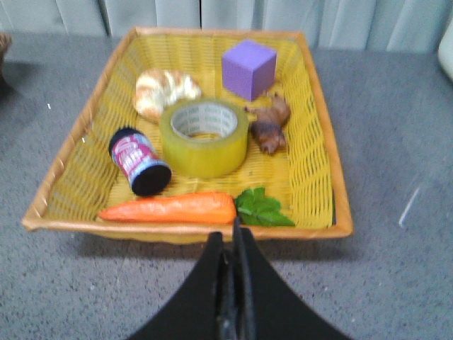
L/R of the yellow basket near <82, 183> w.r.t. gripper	Left
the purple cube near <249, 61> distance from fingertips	42.4 centimeters
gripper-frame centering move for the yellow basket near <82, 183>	Left: 15.5 centimeters, down: 8.1 centimeters
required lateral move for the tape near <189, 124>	Left
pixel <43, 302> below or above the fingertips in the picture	Below
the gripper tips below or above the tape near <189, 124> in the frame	Below
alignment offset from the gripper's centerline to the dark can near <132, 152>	Left: 10.7 centimeters, down: 5.5 centimeters
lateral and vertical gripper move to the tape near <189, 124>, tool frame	Left: 5.3 centimeters, down: 4.6 centimeters
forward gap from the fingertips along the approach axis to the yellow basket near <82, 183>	24.0 centimeters
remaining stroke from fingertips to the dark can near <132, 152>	26.7 centimeters
